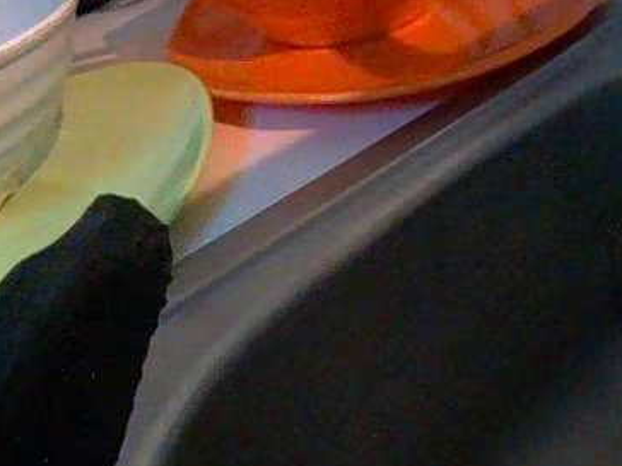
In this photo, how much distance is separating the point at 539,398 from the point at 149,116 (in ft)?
0.712

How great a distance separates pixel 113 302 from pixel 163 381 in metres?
0.099

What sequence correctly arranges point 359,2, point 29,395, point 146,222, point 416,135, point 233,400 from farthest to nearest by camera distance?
point 359,2 → point 416,135 → point 233,400 → point 146,222 → point 29,395

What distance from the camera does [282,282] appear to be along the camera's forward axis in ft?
0.673

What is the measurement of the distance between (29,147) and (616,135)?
0.229 metres

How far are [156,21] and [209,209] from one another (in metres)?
0.256

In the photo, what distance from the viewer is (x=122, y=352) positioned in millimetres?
84

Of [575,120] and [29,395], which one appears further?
[575,120]

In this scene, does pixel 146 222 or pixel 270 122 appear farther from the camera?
pixel 270 122

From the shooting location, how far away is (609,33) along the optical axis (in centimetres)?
29.3

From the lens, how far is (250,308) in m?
0.197

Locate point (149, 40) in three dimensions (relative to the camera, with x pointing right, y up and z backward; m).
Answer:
(-0.100, 0.120, -0.421)

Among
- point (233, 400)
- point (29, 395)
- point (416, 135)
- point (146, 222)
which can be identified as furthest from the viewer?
point (416, 135)

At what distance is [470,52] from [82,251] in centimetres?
24.9

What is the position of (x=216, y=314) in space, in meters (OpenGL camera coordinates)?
(-0.026, -0.022, -0.194)

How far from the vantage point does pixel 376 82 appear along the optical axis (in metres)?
0.289

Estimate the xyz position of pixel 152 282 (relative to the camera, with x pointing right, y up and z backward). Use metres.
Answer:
(-0.021, -0.006, -0.094)

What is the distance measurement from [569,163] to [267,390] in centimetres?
15.6

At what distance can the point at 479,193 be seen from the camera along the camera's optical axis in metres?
0.249

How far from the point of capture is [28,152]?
0.794 ft

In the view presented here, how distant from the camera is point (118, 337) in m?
0.083

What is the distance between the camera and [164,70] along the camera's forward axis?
303 mm
